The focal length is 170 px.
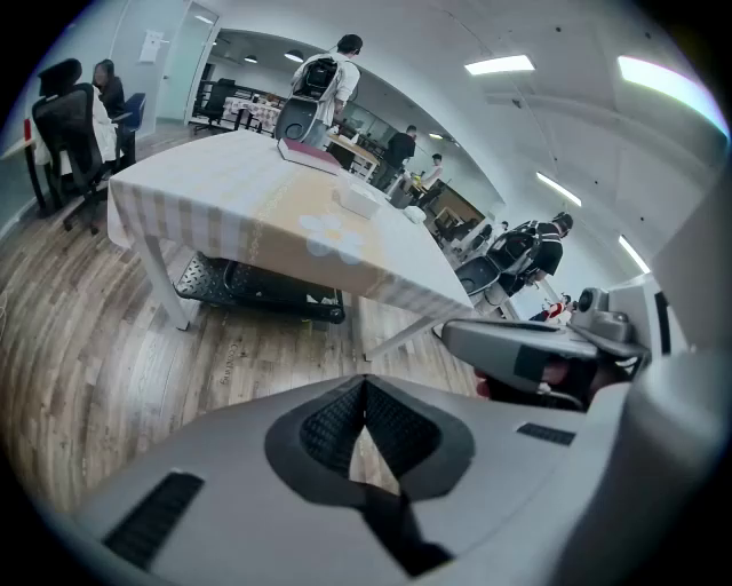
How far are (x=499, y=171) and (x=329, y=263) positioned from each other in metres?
5.568

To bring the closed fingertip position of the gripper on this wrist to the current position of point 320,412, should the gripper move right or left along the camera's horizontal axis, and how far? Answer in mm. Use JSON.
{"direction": "left", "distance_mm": 28}

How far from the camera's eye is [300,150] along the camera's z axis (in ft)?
1.857

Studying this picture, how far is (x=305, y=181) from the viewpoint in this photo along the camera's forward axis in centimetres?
51.3

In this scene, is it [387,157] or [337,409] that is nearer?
[337,409]

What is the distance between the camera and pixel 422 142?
3.627 metres

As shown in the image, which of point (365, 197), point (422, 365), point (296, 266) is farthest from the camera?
point (422, 365)

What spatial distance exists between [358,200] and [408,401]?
57.3 centimetres

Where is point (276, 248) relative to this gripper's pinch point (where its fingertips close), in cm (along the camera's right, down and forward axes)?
(-20.0, -15.1, 23.4)

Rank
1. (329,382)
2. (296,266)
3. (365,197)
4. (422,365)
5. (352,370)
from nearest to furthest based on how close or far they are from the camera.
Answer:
(329,382)
(296,266)
(365,197)
(352,370)
(422,365)

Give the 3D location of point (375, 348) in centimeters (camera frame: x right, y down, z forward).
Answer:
(6.8, 35.1, 108.0)

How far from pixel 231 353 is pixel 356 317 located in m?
0.860

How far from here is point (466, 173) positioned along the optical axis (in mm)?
3808

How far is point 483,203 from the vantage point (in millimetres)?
4120

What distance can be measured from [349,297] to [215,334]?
96.2 cm

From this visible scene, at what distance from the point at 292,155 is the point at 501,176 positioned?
544.1 cm

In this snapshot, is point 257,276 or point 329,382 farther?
point 257,276

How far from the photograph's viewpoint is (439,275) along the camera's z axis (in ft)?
2.119

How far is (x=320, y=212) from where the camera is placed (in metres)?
0.433

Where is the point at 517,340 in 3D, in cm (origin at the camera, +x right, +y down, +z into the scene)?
(8.6, 2.6, 7.7)

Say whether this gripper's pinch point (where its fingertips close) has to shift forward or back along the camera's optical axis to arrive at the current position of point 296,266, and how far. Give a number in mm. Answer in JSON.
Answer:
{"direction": "forward", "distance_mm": 280}

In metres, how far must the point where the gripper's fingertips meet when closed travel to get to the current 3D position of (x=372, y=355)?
1.050

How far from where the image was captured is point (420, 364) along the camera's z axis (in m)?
1.409

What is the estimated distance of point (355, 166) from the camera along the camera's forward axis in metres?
3.500

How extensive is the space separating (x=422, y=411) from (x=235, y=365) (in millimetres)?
955

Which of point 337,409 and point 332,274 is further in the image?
point 332,274

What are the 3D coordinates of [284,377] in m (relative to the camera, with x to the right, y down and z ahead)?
(-0.419, 0.432, 0.799)
